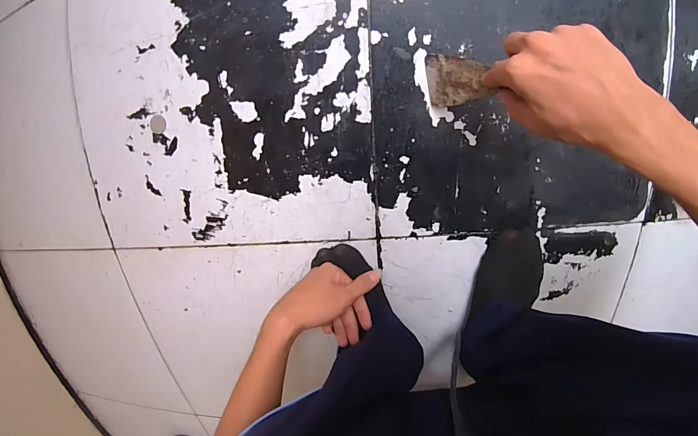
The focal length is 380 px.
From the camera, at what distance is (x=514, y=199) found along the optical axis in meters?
0.444

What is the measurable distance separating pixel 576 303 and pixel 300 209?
446mm

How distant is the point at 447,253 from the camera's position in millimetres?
483

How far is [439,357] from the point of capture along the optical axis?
560 mm

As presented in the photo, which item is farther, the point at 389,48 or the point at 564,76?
the point at 389,48

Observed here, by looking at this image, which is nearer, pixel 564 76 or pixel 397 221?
pixel 564 76

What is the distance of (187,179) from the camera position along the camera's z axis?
1.488 feet

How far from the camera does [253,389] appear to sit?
0.359 metres

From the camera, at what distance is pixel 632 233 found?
18.17 inches

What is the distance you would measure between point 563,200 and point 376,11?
0.330m

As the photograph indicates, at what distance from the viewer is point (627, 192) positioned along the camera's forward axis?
0.431 metres

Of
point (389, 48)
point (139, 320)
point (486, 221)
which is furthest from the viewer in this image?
point (139, 320)

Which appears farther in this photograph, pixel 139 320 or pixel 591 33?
pixel 139 320

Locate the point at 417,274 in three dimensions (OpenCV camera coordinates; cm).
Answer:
(9.0, 7.5, 49.7)

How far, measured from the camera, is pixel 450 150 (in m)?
0.423

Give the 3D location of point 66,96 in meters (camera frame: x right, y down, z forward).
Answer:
(-0.404, -0.167, 0.412)

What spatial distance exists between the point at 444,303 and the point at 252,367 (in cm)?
27.8

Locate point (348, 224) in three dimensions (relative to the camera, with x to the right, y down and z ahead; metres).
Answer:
(-0.001, 0.008, 0.470)

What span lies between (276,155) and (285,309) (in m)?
0.174

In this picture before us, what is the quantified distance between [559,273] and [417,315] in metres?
0.222

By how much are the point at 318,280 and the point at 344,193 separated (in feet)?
0.348

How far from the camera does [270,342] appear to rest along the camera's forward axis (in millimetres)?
387

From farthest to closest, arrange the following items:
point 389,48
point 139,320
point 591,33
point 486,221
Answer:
point 139,320, point 486,221, point 389,48, point 591,33
